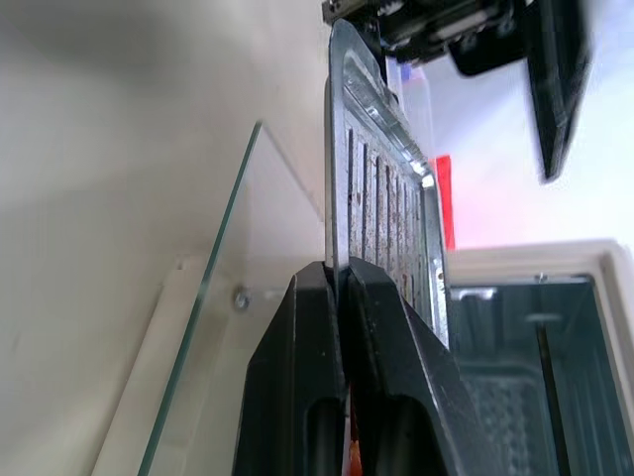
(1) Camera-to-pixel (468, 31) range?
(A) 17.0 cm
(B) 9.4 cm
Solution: (A) 17.0 cm
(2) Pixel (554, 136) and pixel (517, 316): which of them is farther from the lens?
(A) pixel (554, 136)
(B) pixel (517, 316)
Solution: (B) pixel (517, 316)
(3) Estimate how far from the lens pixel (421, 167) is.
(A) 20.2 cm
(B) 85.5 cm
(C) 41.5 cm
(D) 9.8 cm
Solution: (A) 20.2 cm
